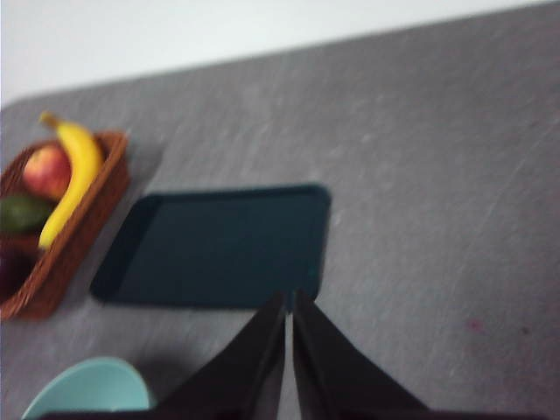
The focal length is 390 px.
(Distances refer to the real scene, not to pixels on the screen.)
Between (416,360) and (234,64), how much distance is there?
0.613 meters

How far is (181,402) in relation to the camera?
0.223 feet

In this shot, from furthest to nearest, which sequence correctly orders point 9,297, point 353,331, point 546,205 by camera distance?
point 9,297
point 546,205
point 353,331

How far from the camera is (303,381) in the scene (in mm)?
102

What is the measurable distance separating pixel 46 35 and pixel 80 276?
22.40 inches

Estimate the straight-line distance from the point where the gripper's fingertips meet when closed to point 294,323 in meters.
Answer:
0.019

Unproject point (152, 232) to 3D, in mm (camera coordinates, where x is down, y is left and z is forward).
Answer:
(30, 168, 496)

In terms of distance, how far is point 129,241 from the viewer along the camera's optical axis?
0.495 m

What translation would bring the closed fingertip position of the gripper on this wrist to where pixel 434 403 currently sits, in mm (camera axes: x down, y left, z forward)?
(116, -109, 172)

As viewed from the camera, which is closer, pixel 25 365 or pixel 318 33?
pixel 25 365

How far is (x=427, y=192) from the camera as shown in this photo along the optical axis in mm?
425

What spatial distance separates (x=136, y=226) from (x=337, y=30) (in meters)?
0.464

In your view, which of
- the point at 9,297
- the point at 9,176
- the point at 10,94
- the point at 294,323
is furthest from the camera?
the point at 10,94

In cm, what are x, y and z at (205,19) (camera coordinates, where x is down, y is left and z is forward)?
(-33.6, 14.5, 70.4)

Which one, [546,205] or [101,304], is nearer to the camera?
[546,205]

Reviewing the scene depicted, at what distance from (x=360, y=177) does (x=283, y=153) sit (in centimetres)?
12.0

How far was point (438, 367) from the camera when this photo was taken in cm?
31.1

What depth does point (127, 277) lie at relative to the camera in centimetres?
45.6

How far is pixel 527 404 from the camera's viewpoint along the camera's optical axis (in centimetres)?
27.9

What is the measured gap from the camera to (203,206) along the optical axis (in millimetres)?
502

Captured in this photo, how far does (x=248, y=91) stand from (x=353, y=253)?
15.04 inches

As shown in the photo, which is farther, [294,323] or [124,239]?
[124,239]

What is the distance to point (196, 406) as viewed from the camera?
6.7 centimetres

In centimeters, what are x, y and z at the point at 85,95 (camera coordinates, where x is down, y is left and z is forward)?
(-23.6, 42.1, 82.9)

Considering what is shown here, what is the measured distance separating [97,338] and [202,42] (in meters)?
0.552

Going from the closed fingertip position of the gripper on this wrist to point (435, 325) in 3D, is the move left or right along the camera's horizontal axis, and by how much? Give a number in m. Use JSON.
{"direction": "right", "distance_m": 0.123}

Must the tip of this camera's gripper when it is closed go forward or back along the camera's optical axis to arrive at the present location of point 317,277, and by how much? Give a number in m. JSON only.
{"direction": "forward", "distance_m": 0.263}
